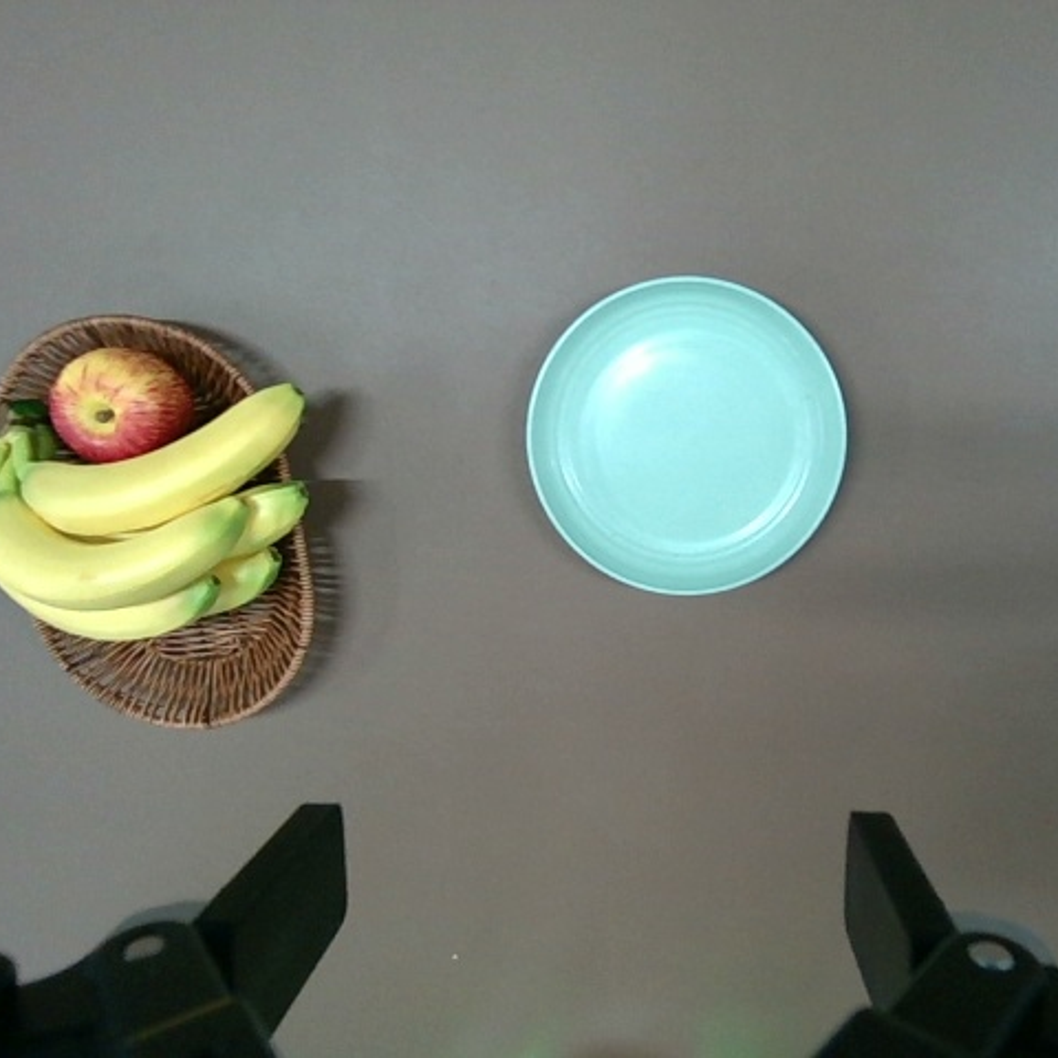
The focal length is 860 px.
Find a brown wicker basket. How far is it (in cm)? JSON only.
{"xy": [210, 673], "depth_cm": 60.5}
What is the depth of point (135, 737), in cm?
63.3
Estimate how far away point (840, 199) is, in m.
0.52
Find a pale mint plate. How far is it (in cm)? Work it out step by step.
Position in the image: (684, 419)
Opposite edges: (527, 435), (845, 435)
Apparent size = 845 − 527 = 318 px
Actual size ≈ 20.0 cm
Distance from the camera = focal length × actual size ÷ apparent size = 860 × 20.0 ÷ 318 = 54.1 cm
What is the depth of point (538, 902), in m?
0.65
